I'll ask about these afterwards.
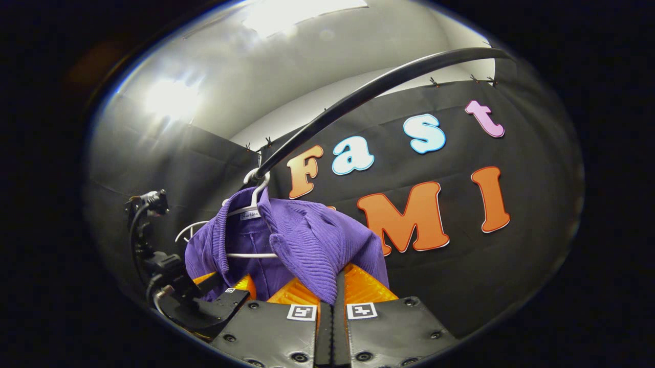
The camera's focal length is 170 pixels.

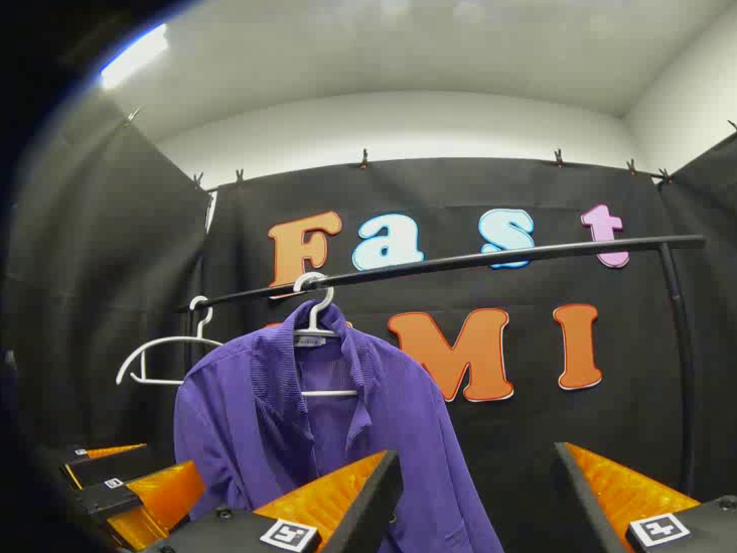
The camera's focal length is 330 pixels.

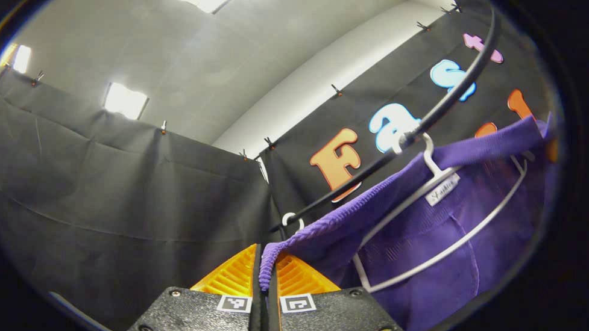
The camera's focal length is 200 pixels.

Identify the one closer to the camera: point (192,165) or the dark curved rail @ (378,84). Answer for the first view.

the dark curved rail @ (378,84)

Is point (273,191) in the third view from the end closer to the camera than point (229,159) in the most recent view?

nope

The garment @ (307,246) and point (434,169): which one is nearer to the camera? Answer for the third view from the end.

the garment @ (307,246)

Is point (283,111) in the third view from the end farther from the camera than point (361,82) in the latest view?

yep

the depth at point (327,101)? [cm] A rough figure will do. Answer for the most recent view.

99 centimetres

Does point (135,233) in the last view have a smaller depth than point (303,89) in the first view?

yep

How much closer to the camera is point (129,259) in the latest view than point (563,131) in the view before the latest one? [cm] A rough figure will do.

136 centimetres

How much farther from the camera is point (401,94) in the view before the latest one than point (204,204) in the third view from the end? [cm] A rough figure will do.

102 centimetres

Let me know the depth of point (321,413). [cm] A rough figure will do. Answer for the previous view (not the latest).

46 centimetres

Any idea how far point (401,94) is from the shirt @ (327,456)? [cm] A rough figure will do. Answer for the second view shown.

233 centimetres

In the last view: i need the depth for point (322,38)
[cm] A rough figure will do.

148 centimetres

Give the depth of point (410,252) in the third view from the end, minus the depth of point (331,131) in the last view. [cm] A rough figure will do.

-39 centimetres

